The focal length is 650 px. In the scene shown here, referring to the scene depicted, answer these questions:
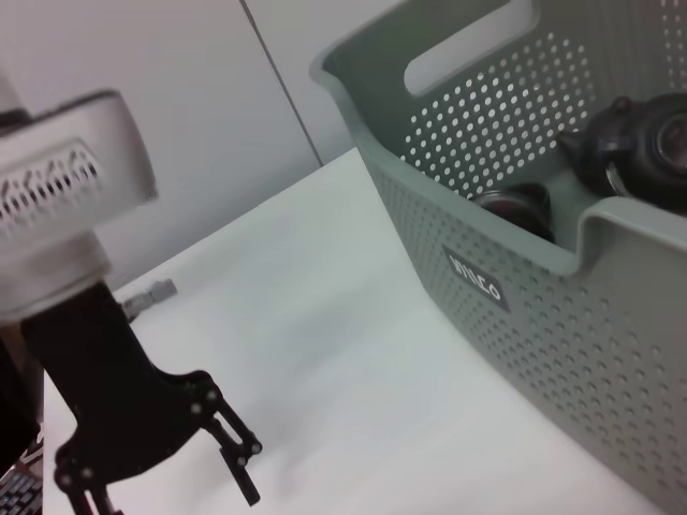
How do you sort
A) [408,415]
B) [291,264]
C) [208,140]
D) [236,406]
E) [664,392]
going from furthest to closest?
[208,140] → [291,264] → [236,406] → [408,415] → [664,392]

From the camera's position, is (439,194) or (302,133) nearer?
(439,194)

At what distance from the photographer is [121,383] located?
316 millimetres

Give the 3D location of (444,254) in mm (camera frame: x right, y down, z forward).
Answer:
(52, -3, 357)

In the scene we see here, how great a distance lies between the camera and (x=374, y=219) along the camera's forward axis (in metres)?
0.616

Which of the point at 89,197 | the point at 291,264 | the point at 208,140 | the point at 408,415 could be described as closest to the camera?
the point at 89,197

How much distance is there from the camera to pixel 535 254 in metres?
0.243

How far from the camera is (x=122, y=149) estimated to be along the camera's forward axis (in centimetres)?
27.2

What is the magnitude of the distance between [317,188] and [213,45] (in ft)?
0.601

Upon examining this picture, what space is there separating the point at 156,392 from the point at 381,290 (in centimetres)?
23.6

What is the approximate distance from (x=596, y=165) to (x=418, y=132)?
0.431ft

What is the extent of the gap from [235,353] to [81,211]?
282mm

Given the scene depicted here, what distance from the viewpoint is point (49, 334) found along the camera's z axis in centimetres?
29.7

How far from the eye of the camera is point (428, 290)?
18.47 inches

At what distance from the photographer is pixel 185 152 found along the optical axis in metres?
0.721

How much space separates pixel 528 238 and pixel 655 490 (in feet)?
0.445

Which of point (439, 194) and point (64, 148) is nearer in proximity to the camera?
point (64, 148)

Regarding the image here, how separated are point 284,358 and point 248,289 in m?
0.125

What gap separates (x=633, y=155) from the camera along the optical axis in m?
0.441

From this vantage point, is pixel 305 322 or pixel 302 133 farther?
pixel 302 133

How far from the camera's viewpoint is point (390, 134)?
1.531 feet

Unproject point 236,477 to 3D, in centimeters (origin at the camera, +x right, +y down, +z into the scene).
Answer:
(-6.6, 12.7, 38.4)

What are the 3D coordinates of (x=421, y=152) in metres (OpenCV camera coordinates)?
(0.053, -0.081, 0.484)
